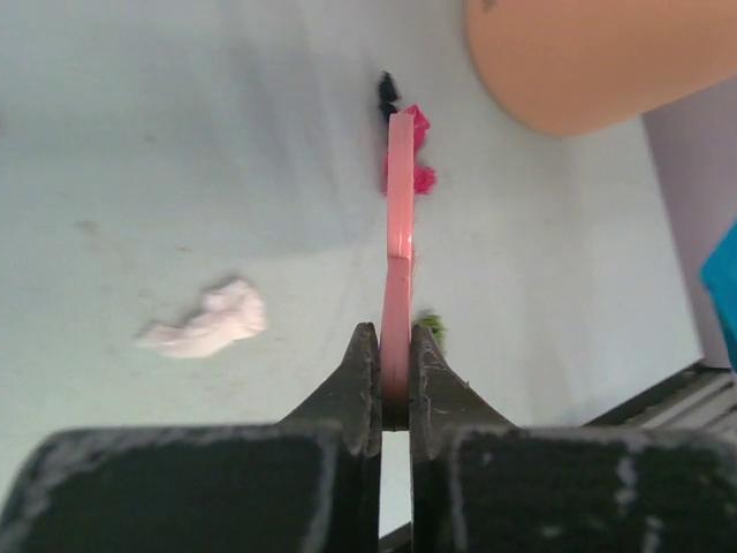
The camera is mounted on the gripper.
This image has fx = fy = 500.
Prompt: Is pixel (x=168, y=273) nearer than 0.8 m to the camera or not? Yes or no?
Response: yes

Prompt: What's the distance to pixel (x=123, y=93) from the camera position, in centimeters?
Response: 33.9 cm

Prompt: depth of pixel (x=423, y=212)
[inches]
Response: 16.9 in

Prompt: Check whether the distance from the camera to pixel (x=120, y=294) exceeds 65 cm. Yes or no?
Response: no

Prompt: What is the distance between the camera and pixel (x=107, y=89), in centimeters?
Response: 33.5 cm

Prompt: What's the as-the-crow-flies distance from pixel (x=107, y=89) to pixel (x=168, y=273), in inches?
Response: 5.0 in

